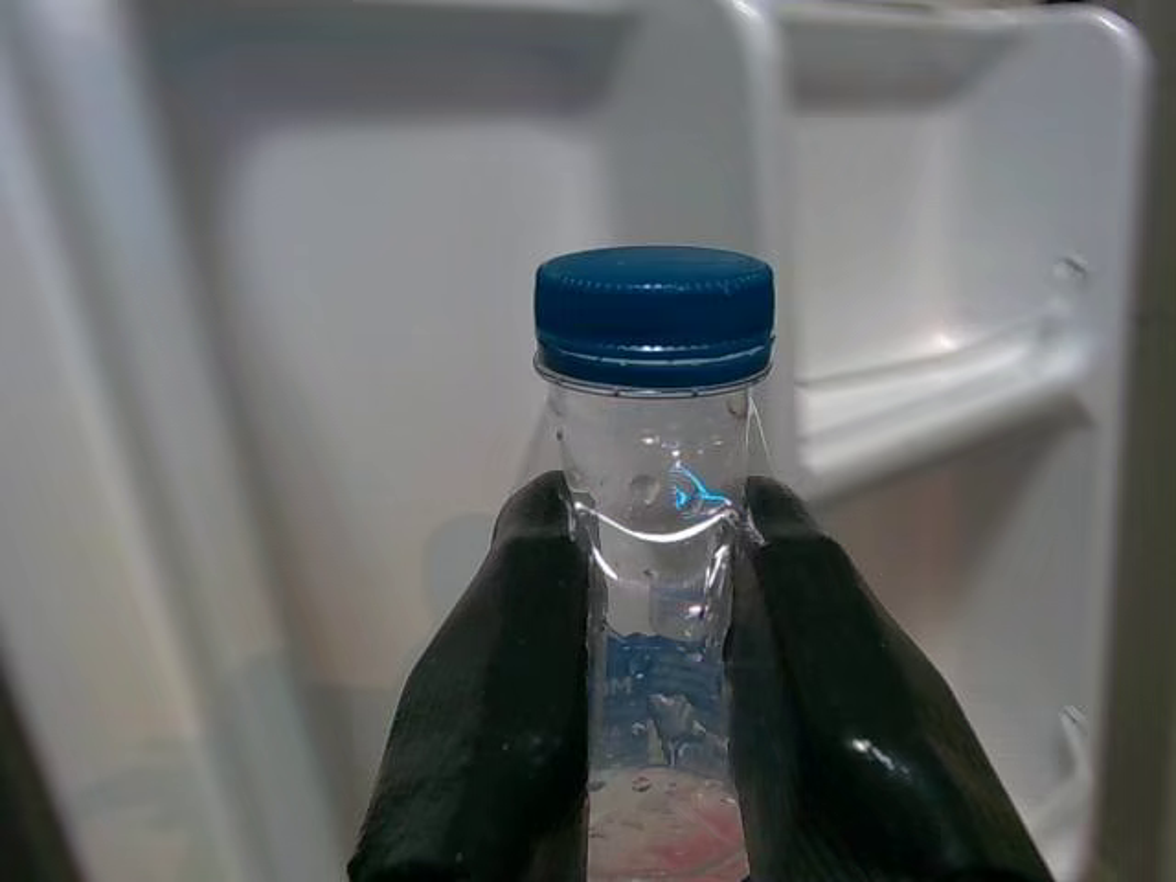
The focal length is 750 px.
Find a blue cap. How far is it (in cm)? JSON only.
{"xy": [656, 313], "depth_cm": 7.5}
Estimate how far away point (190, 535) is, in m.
0.162
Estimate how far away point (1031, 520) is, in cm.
31.4
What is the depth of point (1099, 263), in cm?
27.4
